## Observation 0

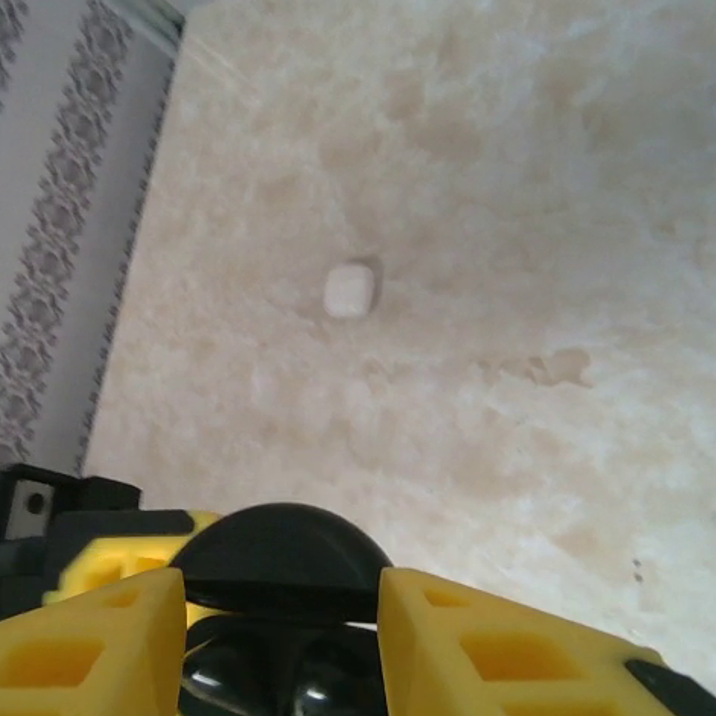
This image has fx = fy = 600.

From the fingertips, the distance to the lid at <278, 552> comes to 0.9 cm.
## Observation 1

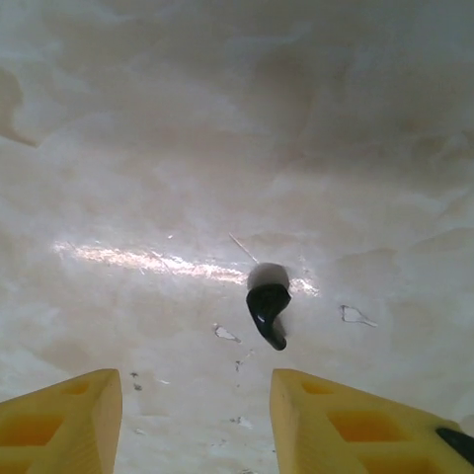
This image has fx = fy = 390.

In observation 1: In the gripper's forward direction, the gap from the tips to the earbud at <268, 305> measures 4.8 cm.
